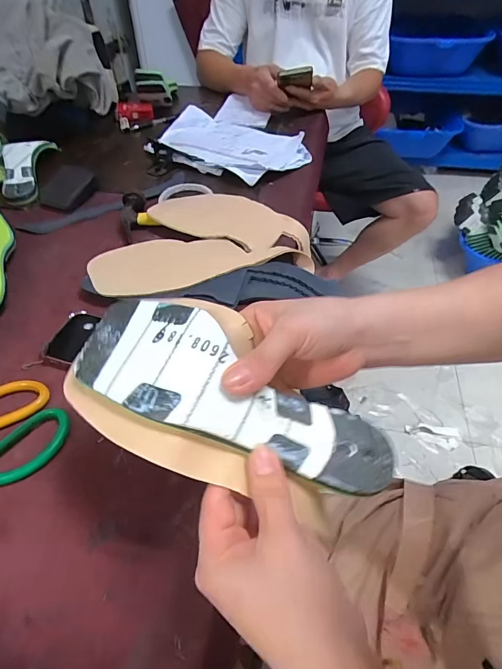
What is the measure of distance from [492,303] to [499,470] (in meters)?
0.943

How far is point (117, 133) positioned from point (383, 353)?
849 mm

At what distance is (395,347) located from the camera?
28.1 centimetres

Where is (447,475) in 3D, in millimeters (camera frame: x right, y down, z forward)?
(521, 375, 1029)

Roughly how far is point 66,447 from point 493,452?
1117mm

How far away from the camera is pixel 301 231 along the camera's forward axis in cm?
59.9

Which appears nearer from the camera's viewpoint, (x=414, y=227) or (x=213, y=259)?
(x=213, y=259)

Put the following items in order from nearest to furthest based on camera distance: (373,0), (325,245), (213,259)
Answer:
(213,259) → (373,0) → (325,245)

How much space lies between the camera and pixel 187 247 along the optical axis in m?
0.557

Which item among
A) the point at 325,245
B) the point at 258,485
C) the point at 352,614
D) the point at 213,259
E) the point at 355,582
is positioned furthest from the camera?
the point at 325,245

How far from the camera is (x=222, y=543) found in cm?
21.2

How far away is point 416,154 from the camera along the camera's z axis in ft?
6.369

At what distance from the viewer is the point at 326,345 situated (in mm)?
256

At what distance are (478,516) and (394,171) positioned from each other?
1.087 meters

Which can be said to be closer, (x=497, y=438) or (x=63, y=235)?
(x=63, y=235)

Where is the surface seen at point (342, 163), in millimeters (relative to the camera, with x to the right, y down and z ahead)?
(270, -504, 1142)

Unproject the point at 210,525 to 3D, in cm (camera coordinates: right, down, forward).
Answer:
(-2.3, 10.8, 21.9)

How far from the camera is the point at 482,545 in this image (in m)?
0.299

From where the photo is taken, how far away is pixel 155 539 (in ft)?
0.997

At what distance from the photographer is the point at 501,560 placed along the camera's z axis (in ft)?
0.912

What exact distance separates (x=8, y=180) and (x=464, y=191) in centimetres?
218.9

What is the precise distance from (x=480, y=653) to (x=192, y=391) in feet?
0.829
